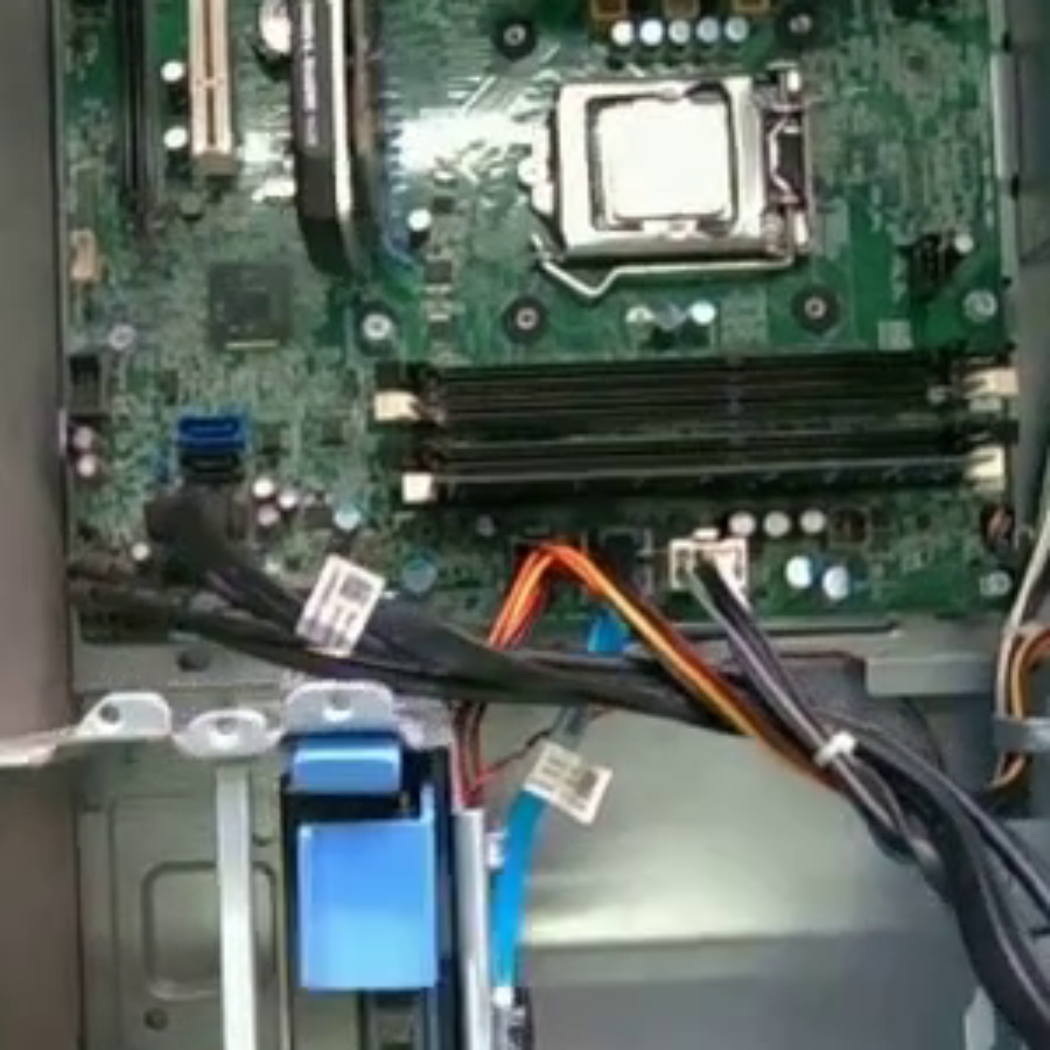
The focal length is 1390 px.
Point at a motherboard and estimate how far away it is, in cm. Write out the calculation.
Pixel: (533, 131)
Edges: (64, 203), (995, 203)
Span in pixels = 995 − 64 = 931 px
Actual span ≈ 24.3 cm
Distance = focal length × actual span ÷ span in pixels = 1390 × 24.3 ÷ 931 = 36.3 cm
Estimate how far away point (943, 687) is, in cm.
36.2
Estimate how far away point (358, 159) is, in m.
0.30
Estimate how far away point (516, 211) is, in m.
0.36
